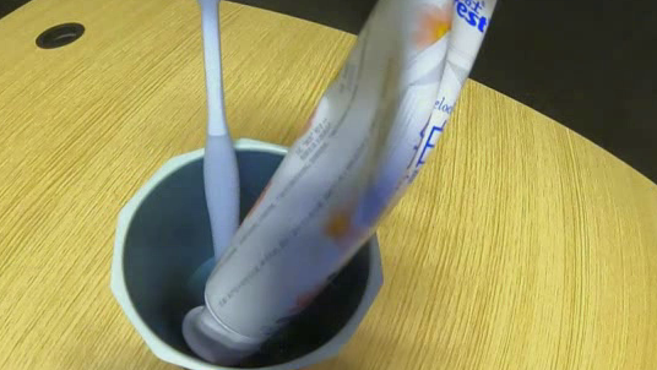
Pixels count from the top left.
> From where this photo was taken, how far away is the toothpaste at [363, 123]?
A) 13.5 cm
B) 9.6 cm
B) 9.6 cm
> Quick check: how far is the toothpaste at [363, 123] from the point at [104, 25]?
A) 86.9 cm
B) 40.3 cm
B) 40.3 cm
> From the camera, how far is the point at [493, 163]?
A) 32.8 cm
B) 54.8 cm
A) 32.8 cm
